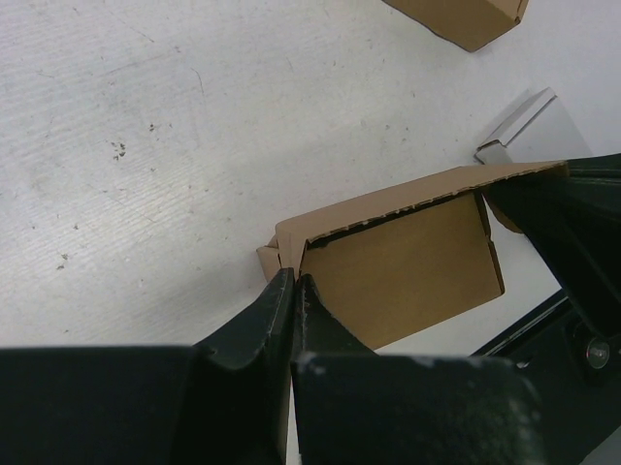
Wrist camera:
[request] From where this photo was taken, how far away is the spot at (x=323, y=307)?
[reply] Around 4.1 in
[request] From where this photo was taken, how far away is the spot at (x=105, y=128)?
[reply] Around 9.7 in
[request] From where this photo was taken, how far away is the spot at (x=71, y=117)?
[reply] Around 9.4 in
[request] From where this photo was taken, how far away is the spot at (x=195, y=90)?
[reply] Around 10.3 in
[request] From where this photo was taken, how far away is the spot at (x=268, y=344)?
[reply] Around 3.1 in
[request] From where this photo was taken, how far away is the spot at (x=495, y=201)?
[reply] Around 7.2 in
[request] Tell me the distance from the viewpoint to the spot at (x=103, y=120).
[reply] Around 9.6 in
